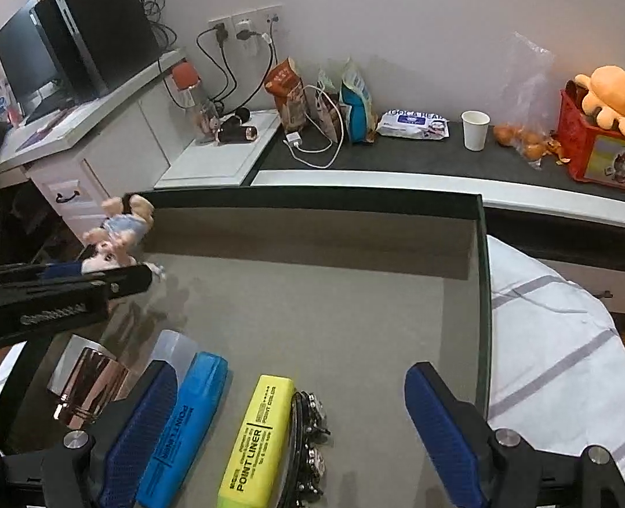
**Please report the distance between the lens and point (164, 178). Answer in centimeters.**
96.9 cm.

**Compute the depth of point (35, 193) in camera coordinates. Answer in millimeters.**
1095 mm.

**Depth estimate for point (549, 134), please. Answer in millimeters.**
799 mm.

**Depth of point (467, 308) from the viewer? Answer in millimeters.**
197 mm.

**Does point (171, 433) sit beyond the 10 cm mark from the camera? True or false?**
True.

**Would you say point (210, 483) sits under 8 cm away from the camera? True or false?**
False.

